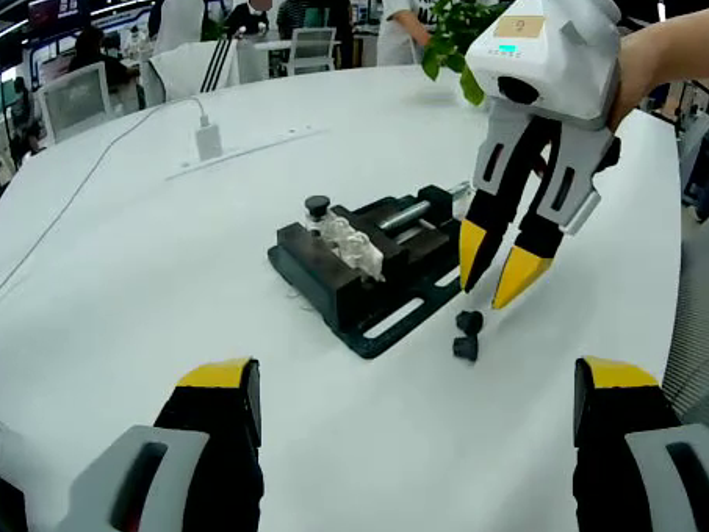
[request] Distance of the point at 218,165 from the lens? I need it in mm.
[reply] 448 millimetres
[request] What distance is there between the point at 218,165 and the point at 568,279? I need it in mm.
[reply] 470 millimetres
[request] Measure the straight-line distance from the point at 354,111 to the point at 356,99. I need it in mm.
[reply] 119 millimetres
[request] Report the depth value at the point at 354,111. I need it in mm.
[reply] 643 millimetres
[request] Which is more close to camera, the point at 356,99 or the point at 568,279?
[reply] the point at 568,279
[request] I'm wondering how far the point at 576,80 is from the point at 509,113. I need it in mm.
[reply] 75 millimetres
